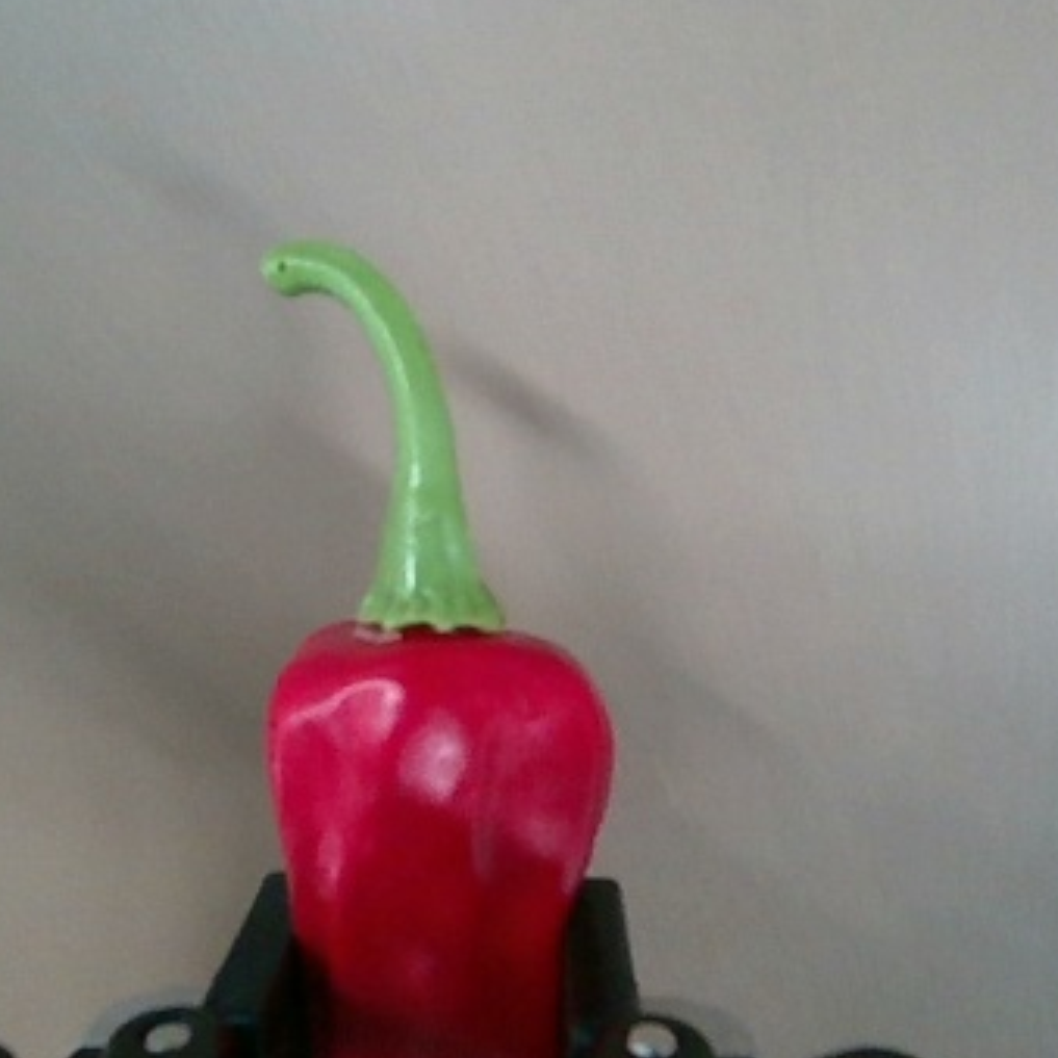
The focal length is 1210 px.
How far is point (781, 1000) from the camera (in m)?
0.214
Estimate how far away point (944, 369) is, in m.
0.190
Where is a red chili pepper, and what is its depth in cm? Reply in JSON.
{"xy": [438, 741], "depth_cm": 12.5}
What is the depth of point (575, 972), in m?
0.137
